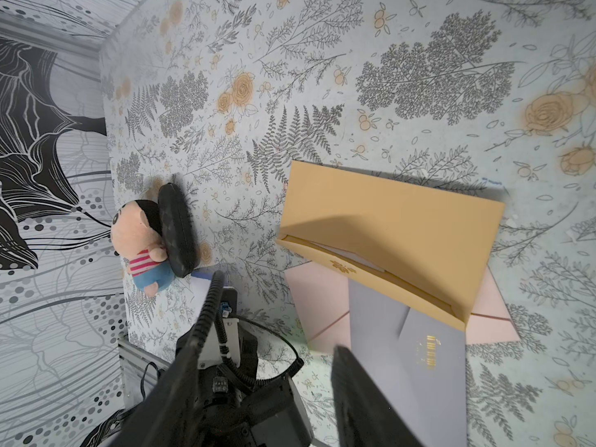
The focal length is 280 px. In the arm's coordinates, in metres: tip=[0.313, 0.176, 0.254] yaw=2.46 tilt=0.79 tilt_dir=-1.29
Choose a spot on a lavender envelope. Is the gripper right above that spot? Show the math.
Lavender envelope: pixel (408, 350)
Where the gripper would land: (413, 252)
Gap right in the picture ≈ -0.002 m
Gap up in the picture ≈ -0.094 m
Picture right, in the arm's axes = (cos(yaw), sin(yaw)) = (cos(2.46), sin(2.46)) = (-0.777, 0.630)
Picture up, in the arm's axes = (-sin(yaw), cos(yaw)) = (-0.630, -0.777)
Move = gap right · picture right + gap up · picture up = -0.002 · (-0.777, 0.630) + (-0.094) · (-0.630, -0.777) = (0.061, 0.072) m
Goal = tip + move = (0.313, 0.176) + (0.061, 0.072) = (0.374, 0.248) m
Length of the move = √(0.061² + 0.072²) = 0.094 m
Lined up (within 0.02 m)? 0.094 ≥ 0.02, so no
